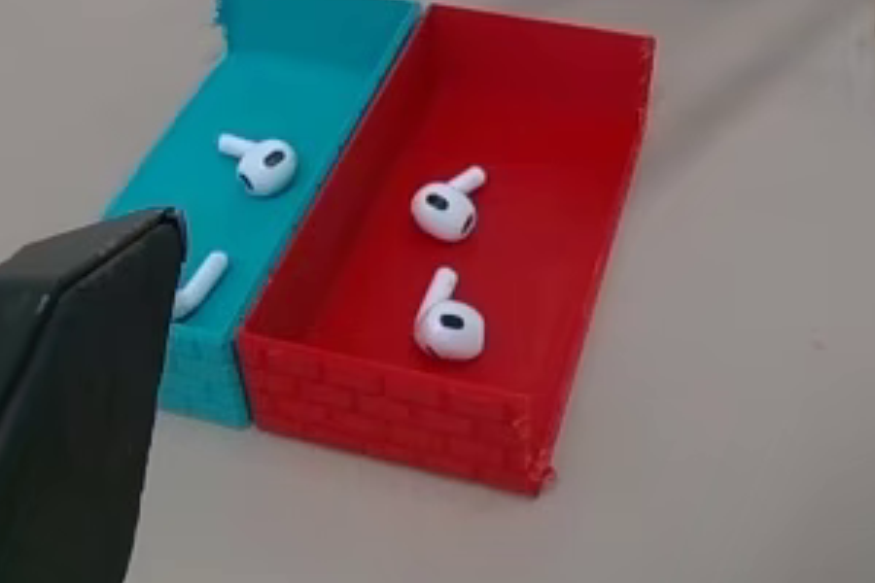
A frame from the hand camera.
Input: What gripper opening do I need for the red tray at (543,100) in m?
Output: 0.077
Input: How far back from the lens is the red tray at (543,100) in m?
Output: 0.355
